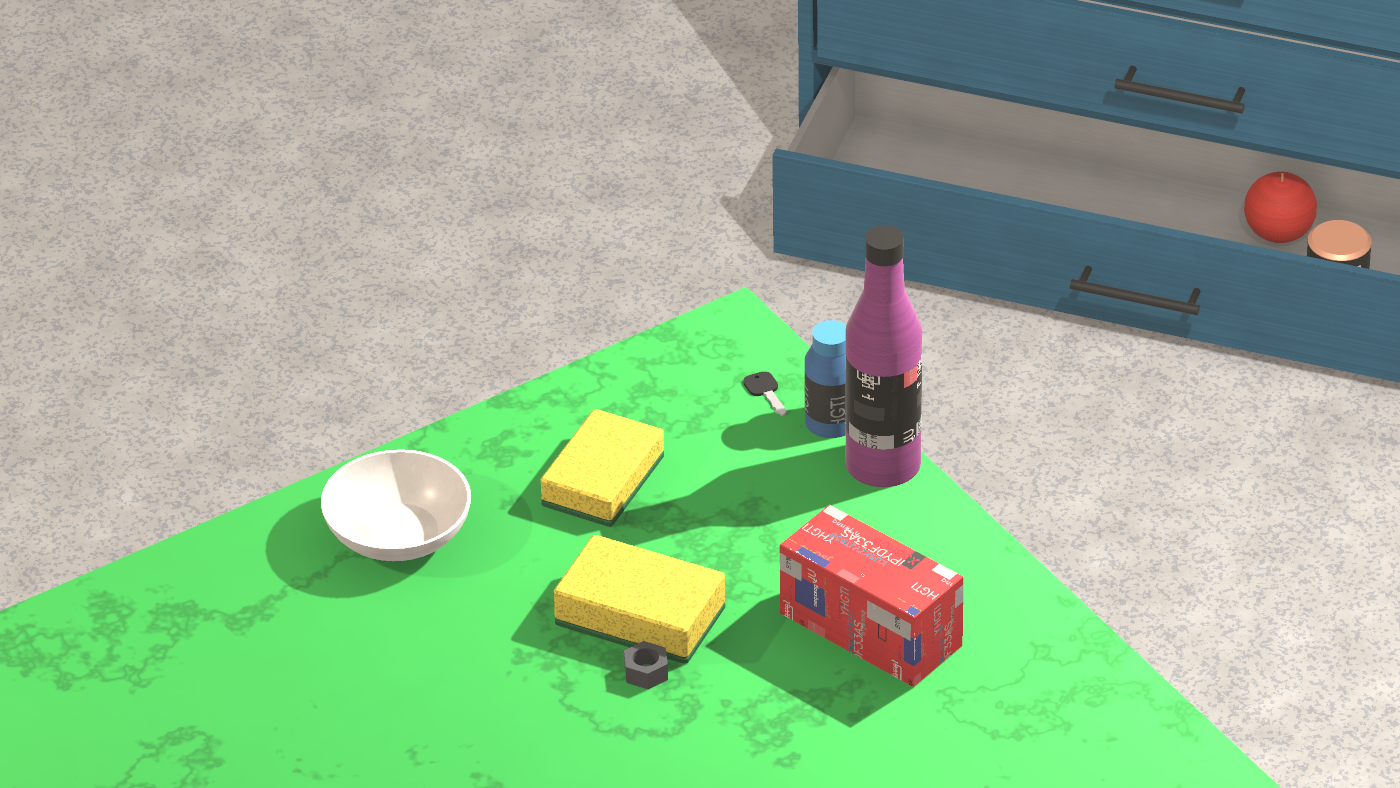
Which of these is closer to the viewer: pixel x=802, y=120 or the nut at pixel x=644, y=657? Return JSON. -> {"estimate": "nut at pixel x=644, y=657"}
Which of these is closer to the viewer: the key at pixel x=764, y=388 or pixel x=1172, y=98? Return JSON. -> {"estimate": "key at pixel x=764, y=388"}
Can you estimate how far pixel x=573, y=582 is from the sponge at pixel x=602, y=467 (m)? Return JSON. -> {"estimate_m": 0.14}
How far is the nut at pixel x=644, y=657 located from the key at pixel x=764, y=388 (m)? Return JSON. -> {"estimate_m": 0.34}
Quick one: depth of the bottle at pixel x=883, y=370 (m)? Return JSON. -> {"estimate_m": 4.76}
